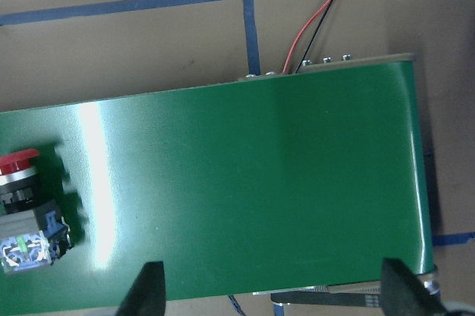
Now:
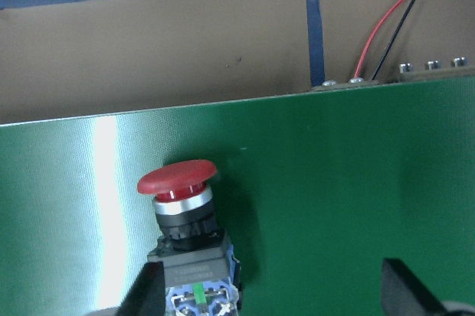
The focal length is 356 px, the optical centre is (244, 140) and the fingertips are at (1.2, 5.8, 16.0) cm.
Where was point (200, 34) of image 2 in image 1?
[160, 42]
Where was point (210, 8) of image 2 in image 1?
[167, 22]
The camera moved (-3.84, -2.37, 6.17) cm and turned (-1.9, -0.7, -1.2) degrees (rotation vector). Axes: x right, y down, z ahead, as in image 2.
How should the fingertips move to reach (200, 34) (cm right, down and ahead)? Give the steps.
Match in image 1: (160, 42)
Lens distortion: small
Without the rotation = (160, 42) rotated by (1.9, 0.7, 1.2) degrees = (166, 28)
Parallax in x = 166 - 200 = -34 px
Pixels from centre = 166 - 244 = -78 px
Depth = (focal length · move right - pixels from centre · move ahead) / parallax = (356 · (-3.84) - (-78) · 6.17) / (-34) = (-1367.04 - (-481.26)) / (-34) = -885.78 / (-34) = 26.1 cm
Right of the camera = (x - centre x) · depth / focal length = (200 - 244) · 26.1 / 356 = -3.2 cm
Down from the camera = (y - centre y) · depth / focal length = (34 - 140) · 26.1 / 356 = -7.8 cm
Offset = (right, down, depth) - fingertips = (-3.2, -7.8, 26.1) - (1.2, 5.8, 16.0) = (-4.4, -13.6, 10.1) cm
If I closed now, would that point be between the fingertips? no
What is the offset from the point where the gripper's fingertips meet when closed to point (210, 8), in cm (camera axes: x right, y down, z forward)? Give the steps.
Match in image 1: (167, 22)
Lens distortion: small
Without the rotation = (167, 22) rotated by (1.9, 0.7, 1.2) degrees = (173, 8)
Parallax in x = 173 - 210 = -37 px
Pixels from centre = 173 - 244 = -71 px
Depth = (focal length · move right - pixels from centre · move ahead) / parallax = (356 · (-3.84) - (-71) · 6.17) / (-37) = (-1367.04 - (-438.07)) / (-37) = -928.97 / (-37) = 25.1 cm
Right of the camera = (x - centre x) · depth / focal length = (210 - 244) · 25.1 / 356 = -2.4 cm
Down from the camera = (y - centre y) · depth / focal length = (8 - 140) · 25.1 / 356 = -9.3 cm
Offset = (right, down, depth) - fingertips = (-2.4, -9.3, 25.1) - (1.2, 5.8, 16.0) = (-3.6, -15.1, 9.1) cm
If I closed now, would that point be between the fingertips? no
